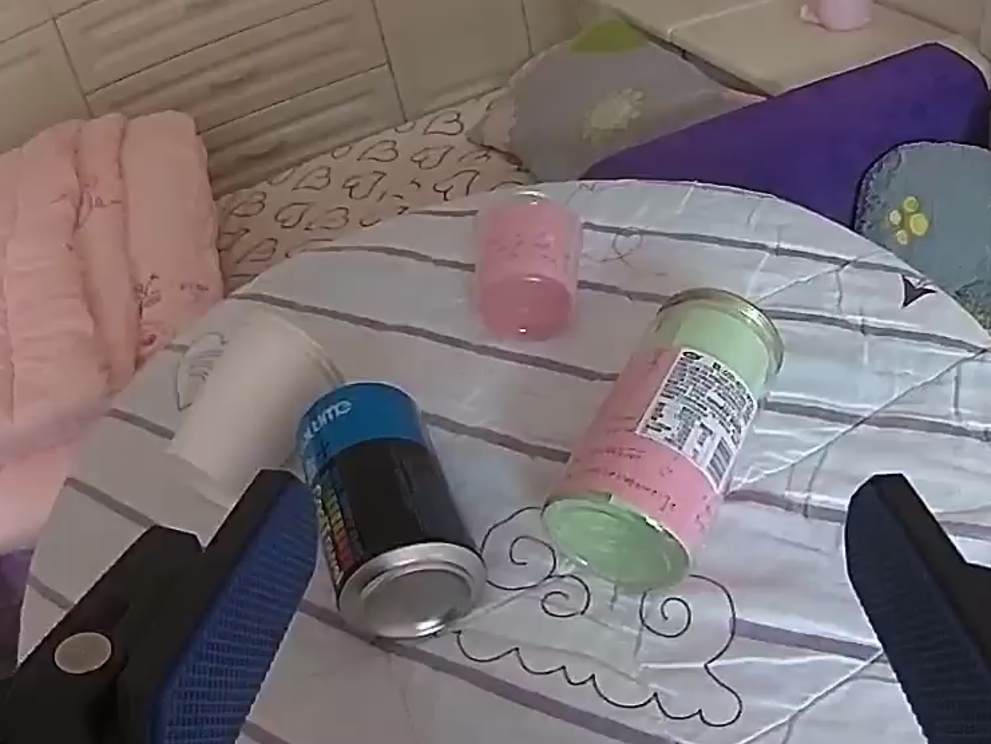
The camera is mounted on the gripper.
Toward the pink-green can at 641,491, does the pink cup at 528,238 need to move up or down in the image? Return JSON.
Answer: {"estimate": "down"}
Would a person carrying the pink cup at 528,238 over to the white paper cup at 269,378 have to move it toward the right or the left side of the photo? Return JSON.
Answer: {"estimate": "left"}
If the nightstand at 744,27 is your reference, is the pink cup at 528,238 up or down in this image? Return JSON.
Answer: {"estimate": "down"}
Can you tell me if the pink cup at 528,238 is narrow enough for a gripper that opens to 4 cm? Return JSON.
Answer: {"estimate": false}
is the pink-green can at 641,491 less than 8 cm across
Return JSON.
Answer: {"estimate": true}
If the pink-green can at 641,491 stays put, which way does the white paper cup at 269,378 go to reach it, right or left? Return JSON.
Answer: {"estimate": "right"}
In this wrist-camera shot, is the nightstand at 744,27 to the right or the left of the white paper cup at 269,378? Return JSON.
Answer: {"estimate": "right"}
